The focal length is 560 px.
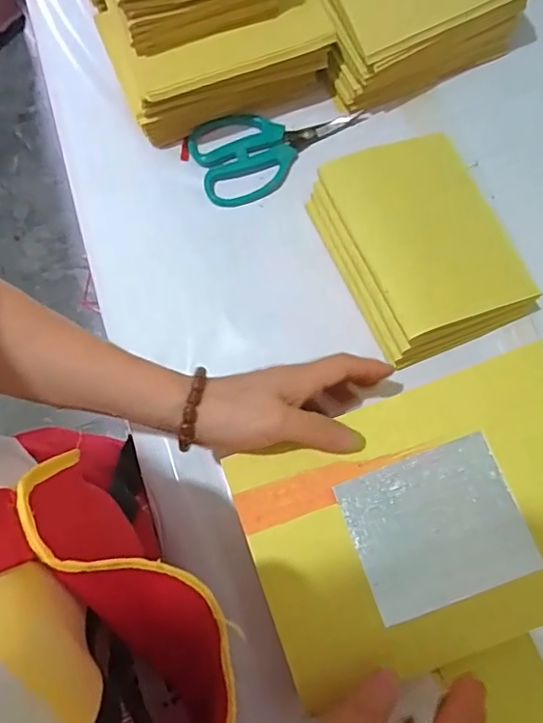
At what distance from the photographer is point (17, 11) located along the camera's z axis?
66.74 inches

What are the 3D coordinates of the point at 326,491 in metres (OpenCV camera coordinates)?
(0.035, 0.083, 0.357)

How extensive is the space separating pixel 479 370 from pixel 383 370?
2.46 inches

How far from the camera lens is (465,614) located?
0.334 m

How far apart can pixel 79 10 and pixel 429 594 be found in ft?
2.039

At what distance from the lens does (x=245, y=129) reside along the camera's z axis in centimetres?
49.5

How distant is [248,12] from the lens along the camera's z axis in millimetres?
438

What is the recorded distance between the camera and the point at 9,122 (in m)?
1.616

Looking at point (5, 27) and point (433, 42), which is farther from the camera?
point (5, 27)

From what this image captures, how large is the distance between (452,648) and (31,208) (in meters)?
1.558

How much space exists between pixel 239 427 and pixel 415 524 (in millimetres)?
130

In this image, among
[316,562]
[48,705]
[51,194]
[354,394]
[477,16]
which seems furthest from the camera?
[51,194]

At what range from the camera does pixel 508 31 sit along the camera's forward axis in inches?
19.32

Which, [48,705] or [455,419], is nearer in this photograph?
[48,705]

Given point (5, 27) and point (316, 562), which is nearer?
point (316, 562)

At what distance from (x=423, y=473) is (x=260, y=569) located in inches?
4.72

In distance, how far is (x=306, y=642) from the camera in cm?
33.2

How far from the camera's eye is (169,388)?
32.7 centimetres

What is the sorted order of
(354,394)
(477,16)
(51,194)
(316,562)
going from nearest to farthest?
(316,562) < (354,394) < (477,16) < (51,194)

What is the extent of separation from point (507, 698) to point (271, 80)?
49.3 cm

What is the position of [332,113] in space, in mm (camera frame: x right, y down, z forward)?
(55, -224, 503)

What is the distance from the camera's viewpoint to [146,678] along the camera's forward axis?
28.3 centimetres

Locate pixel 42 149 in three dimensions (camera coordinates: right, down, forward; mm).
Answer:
(-648, -600, 1578)
